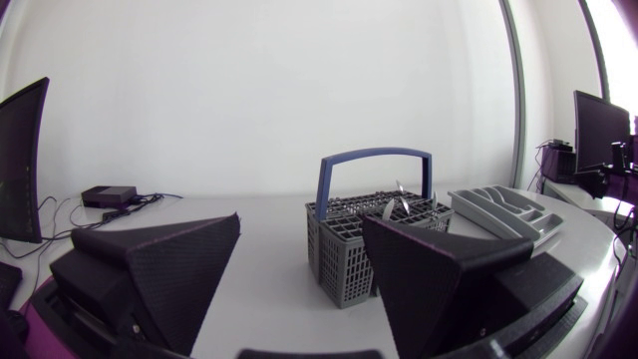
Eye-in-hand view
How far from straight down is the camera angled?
76°
